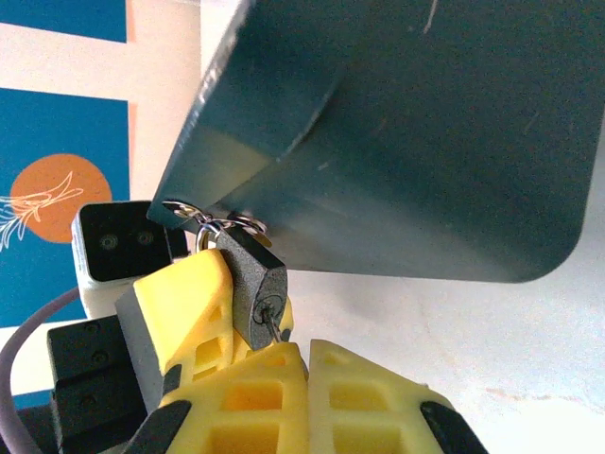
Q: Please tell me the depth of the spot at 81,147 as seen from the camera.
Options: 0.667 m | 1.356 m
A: 0.667 m
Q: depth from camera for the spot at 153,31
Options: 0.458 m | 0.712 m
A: 0.712 m
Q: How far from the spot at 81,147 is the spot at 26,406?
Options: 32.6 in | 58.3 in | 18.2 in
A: 18.2 in
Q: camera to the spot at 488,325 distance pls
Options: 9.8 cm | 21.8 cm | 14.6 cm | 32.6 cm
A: 14.6 cm
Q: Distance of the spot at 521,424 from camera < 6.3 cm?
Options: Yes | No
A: No
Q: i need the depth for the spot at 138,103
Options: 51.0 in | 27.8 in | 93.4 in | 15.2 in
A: 27.8 in
